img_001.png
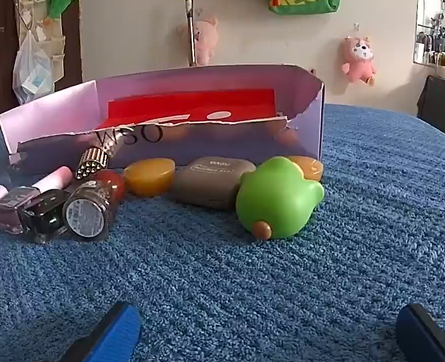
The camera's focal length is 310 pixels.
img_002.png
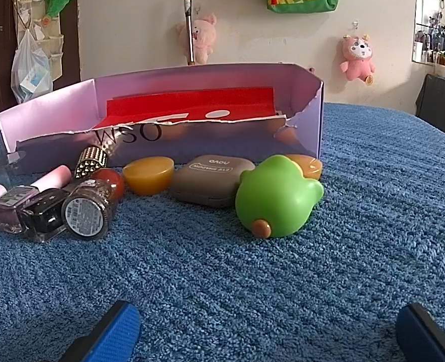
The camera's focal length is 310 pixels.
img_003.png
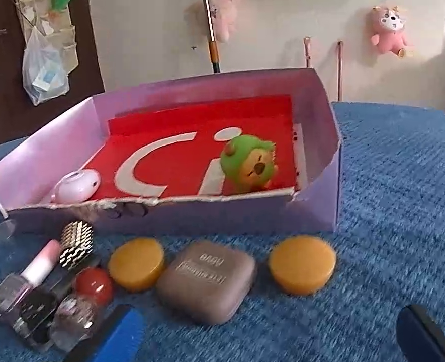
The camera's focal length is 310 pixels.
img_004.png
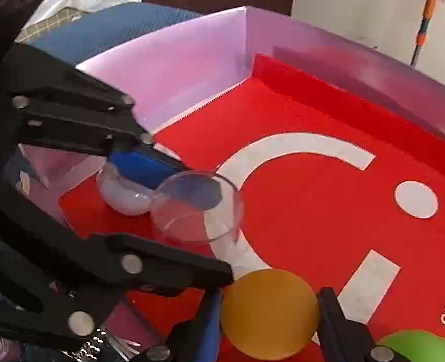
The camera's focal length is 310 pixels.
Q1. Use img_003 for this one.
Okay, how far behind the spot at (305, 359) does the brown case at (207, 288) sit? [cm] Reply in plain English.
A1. Roughly 3.0 cm farther from the camera.

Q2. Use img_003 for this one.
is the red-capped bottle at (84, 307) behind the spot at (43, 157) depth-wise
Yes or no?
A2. no

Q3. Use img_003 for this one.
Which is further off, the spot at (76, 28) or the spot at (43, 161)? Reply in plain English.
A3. Probably the spot at (76, 28).

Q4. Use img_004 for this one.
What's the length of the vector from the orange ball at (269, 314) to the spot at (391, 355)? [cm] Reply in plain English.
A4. Just about 4.9 cm.

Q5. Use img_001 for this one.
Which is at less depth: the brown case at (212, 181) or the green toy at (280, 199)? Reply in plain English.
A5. I'd say the green toy.

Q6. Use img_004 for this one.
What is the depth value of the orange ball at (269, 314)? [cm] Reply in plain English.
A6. Its depth is about 10.2 cm.

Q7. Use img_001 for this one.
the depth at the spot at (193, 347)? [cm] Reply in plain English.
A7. Looks like 9.7 cm.

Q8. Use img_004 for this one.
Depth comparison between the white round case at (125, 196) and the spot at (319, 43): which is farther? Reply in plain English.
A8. The spot at (319, 43) lies farther out.

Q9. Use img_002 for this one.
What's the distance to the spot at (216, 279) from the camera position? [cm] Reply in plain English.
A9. 13.0 cm, roughly.

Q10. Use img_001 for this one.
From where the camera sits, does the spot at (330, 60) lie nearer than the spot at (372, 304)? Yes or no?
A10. no

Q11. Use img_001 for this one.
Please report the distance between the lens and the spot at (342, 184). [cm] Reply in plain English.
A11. Approximately 20.7 cm.

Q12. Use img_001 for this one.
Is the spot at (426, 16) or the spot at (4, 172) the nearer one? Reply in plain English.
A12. the spot at (4, 172)

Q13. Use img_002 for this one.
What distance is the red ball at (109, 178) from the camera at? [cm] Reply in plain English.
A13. I'd say 19.1 cm.

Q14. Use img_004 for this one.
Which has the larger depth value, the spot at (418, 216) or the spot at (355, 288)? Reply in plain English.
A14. The spot at (418, 216), I'd say.

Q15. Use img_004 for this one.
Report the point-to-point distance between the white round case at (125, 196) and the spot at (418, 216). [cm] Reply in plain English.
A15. Looks like 17.7 cm.

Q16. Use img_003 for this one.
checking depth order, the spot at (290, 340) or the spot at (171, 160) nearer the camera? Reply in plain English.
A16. The spot at (290, 340) is in front.

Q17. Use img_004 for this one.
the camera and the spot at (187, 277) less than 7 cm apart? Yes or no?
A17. no

